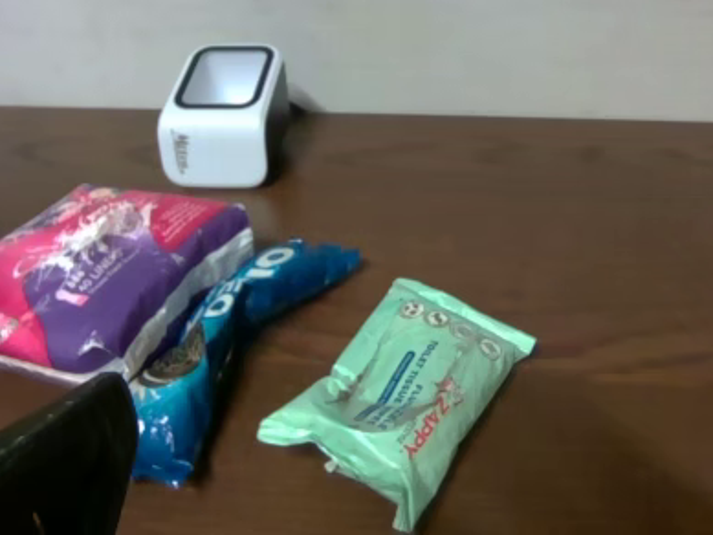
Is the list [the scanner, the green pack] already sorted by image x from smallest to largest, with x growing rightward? yes
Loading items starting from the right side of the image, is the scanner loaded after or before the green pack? after
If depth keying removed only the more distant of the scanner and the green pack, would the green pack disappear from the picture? no
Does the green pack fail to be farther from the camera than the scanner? yes
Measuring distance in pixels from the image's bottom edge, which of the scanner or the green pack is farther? the scanner
